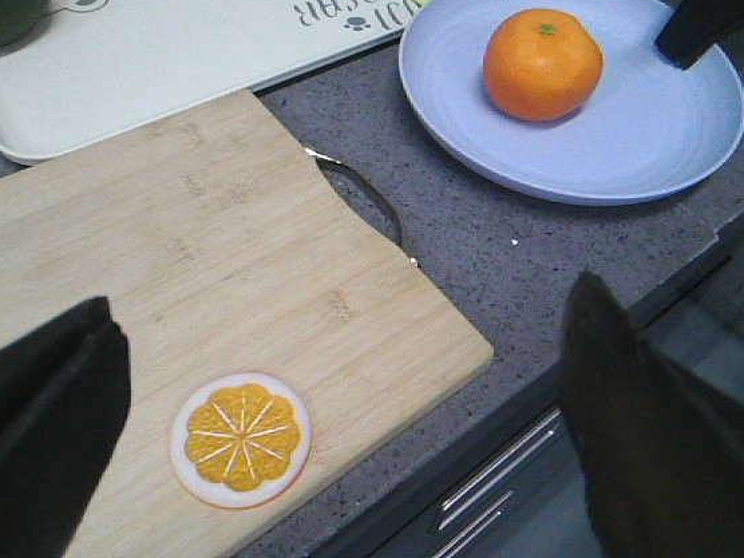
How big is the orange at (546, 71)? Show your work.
Actual size ≈ 7.4 cm
Edge pixels: (500, 25), (579, 104)
Size in the image = √((579 − 500)² + (104 − 25)²) = 112 px
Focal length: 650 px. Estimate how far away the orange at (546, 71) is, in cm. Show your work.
Depth = focal length × actual size ÷ size in the image = 650 × 7.4 ÷ 112 = 42.9 cm
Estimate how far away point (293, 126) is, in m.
0.436
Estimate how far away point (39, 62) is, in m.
0.459
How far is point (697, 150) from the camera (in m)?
0.427
